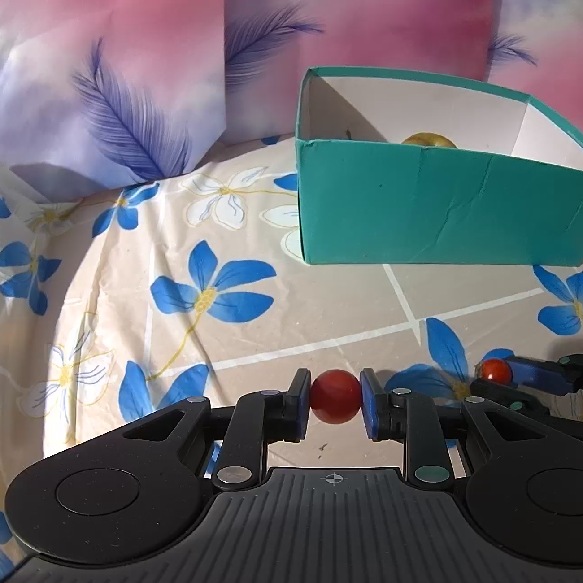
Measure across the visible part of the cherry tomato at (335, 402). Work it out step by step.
Actual span ≈ 2.2 cm
Edge pixels: (335, 369), (335, 424)
Apparent span = 424 - 369 = 55 px
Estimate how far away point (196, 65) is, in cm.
27.9
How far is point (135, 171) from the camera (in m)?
0.33
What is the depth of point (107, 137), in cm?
28.8
